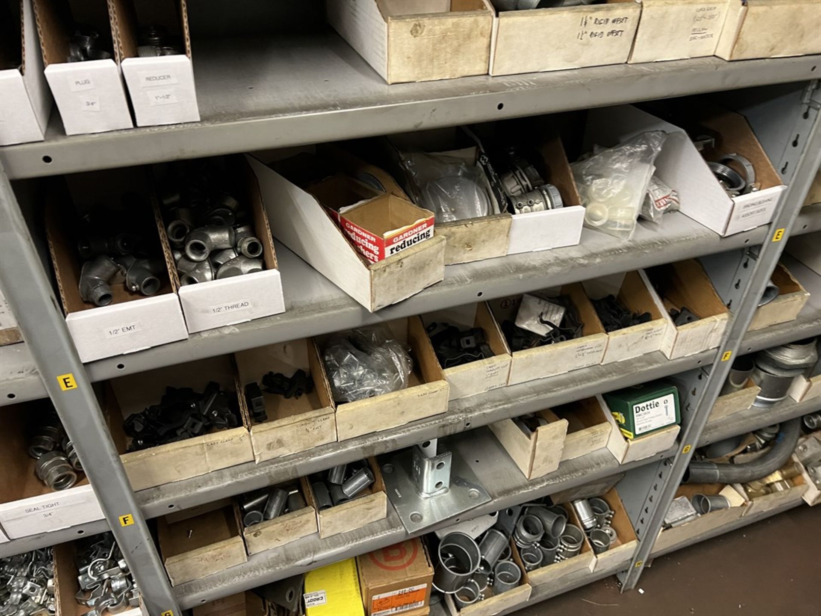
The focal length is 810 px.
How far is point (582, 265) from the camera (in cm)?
100.8
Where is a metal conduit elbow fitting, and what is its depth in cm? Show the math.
Pixel: (749, 467)
Edges: (684, 482), (797, 441)
Apparent span = √((797 − 684)² + (482 − 441)²) = 120 px
Actual span ≈ 22.9 cm
Depth = focal length × actual span ÷ apparent span = 810 × 22.9 ÷ 120 = 154.6 cm
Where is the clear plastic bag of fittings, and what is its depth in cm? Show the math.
Pixel: (617, 182)
Edges: (593, 227), (647, 131)
Apparent span = √((647 − 593)² + (227 − 131)²) = 110 px
Actual span ≈ 14.7 cm
Depth = focal length × actual span ÷ apparent span = 810 × 14.7 ÷ 110 = 108.2 cm
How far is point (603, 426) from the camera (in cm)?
126.7
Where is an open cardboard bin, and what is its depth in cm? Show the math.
Pixel: (341, 250)
Edges: (246, 157), (420, 290)
Apparent span = √((420 − 246)² + (290 − 157)²) = 219 px
Actual span ≈ 24.8 cm
Depth = focal length × actual span ÷ apparent span = 810 × 24.8 ÷ 219 = 91.7 cm
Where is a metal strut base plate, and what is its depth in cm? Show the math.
Pixel: (430, 505)
Edges: (385, 488), (489, 498)
Apparent span = √((489 − 385)² + (498 − 488)²) = 104 px
Actual span ≈ 15.8 cm
Depth = focal length × actual span ÷ apparent span = 810 × 15.8 ÷ 104 = 123.1 cm
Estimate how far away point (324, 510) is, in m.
1.112
